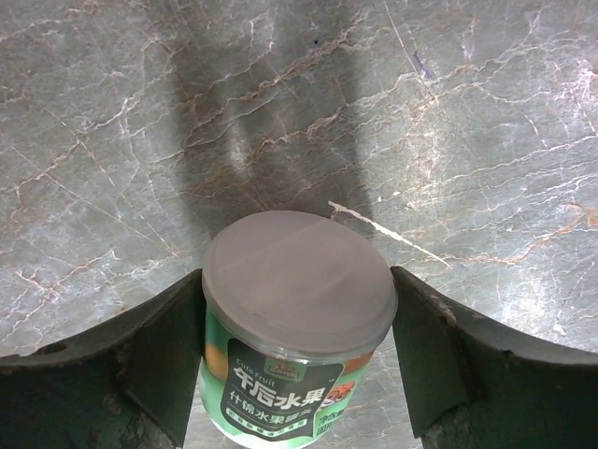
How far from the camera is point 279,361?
105 mm

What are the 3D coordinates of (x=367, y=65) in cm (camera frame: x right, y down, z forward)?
(2.2, -5.4, 12.5)

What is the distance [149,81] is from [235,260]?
2.74 inches

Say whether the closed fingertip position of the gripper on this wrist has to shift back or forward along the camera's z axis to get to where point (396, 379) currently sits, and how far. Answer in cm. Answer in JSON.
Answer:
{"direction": "forward", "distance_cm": 6.9}

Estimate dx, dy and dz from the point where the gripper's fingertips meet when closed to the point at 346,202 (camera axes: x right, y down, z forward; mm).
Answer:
(20, -28, 4)

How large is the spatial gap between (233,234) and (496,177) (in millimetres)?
108

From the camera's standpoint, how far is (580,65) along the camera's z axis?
126 mm

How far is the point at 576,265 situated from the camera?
173mm

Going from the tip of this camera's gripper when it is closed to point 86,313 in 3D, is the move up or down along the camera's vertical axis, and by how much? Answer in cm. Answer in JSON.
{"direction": "down", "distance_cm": 2.7}

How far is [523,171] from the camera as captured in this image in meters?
0.147

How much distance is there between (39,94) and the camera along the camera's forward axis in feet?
0.420

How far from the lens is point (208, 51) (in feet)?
0.399

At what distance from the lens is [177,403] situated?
0.106 m

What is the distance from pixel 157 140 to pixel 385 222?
98 millimetres

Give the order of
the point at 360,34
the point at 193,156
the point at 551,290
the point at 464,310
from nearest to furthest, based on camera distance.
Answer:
the point at 464,310 < the point at 360,34 < the point at 193,156 < the point at 551,290

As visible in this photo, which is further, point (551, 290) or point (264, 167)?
point (551, 290)

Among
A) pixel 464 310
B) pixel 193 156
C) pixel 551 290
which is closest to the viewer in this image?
pixel 464 310

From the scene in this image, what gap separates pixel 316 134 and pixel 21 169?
11.7 cm

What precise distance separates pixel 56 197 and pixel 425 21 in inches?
6.15

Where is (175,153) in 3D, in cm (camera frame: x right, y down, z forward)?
(-5.0, -2.7, 14.1)

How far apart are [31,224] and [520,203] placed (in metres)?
0.211

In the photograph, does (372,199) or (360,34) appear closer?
(360,34)

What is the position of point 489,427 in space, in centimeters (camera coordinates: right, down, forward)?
(3.5, 3.9, 6.8)

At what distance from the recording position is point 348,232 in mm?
142

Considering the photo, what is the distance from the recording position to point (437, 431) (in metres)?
0.091

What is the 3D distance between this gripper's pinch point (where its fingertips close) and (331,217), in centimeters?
2.7
